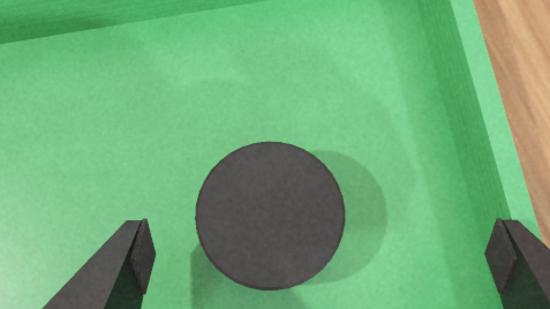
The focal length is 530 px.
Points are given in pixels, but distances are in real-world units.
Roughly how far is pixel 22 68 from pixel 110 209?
0.057 meters

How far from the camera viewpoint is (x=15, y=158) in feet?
0.578

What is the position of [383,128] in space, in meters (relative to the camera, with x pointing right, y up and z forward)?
(0.037, 0.009, 0.180)

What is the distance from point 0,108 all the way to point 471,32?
152mm

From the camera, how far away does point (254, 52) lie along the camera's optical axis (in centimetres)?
18.6

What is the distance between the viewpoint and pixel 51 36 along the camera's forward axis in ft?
0.610

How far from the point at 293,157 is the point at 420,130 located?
0.169 feet

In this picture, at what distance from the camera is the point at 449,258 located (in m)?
0.171

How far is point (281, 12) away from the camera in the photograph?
7.45 inches

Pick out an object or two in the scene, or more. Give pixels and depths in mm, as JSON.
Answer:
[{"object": "cylinder", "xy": [270, 216], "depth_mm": 151}, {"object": "tray", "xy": [190, 84], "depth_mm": 183}]

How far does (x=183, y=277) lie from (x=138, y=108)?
57 mm

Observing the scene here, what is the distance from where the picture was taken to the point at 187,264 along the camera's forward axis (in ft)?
0.555

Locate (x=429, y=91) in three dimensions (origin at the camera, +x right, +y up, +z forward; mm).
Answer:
(53, 22, 183)

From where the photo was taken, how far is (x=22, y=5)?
165mm

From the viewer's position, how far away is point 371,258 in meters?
0.170
